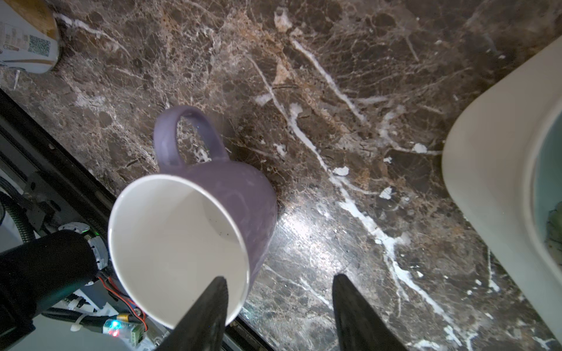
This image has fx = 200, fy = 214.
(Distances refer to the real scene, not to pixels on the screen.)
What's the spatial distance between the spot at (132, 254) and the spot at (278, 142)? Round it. approximately 12cm
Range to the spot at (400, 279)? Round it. approximately 17cm
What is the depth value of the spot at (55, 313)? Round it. approximately 23cm
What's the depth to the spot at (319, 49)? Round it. approximately 15cm
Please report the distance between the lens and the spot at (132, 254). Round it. approximately 12cm
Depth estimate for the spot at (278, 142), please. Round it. approximately 17cm
